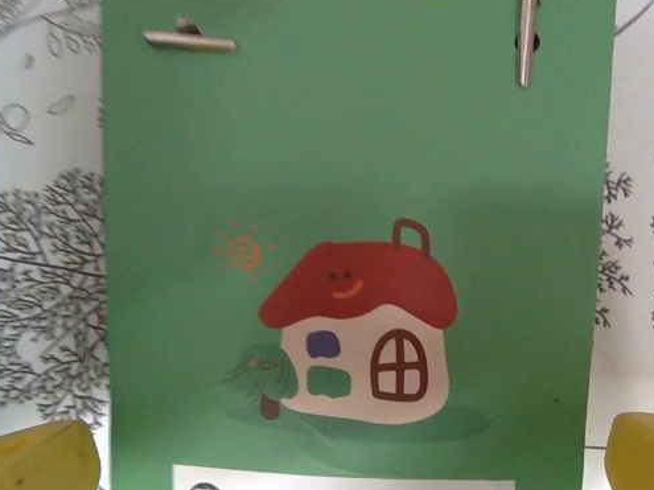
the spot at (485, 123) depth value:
9.7cm
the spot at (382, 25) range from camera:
9.8cm
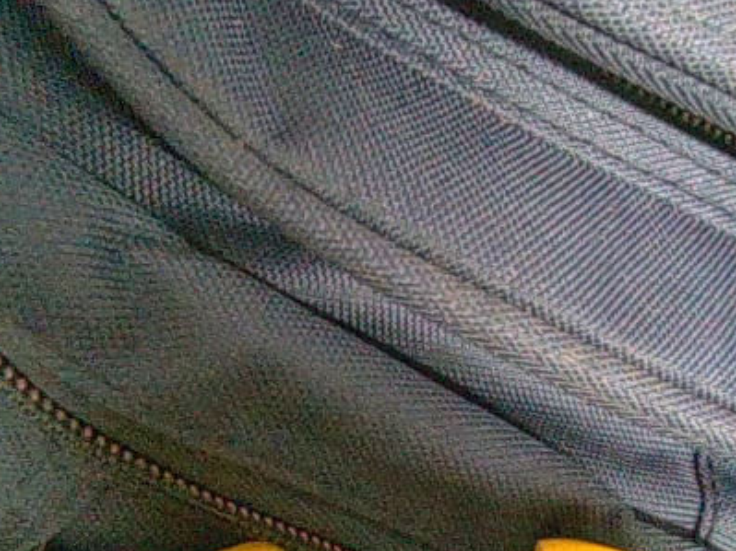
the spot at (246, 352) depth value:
8.8cm
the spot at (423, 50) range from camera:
9.1cm
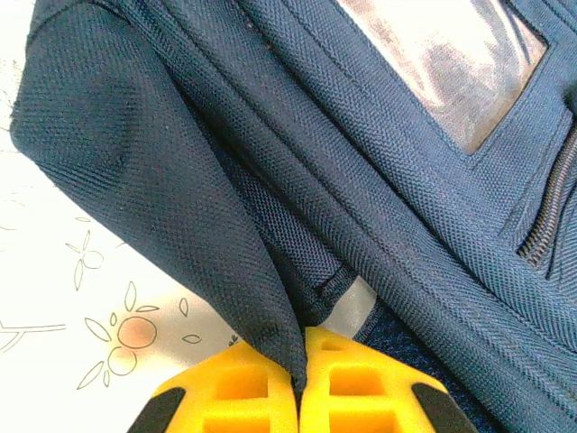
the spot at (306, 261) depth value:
12.2cm
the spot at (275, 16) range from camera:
12.4cm
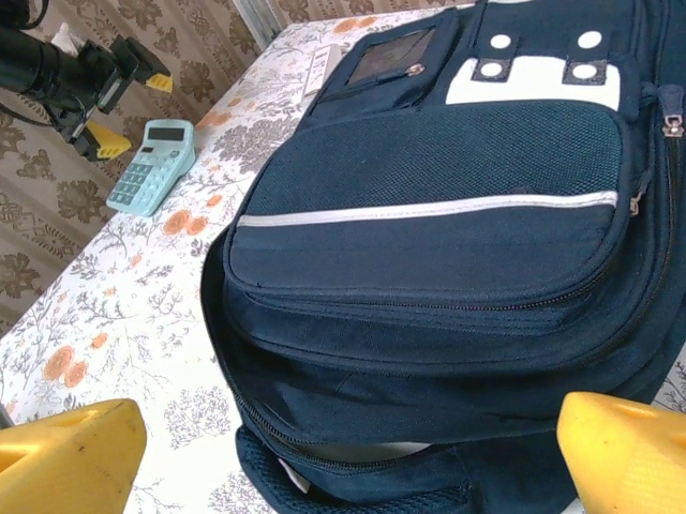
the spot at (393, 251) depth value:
22.2cm
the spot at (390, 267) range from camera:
21.6cm
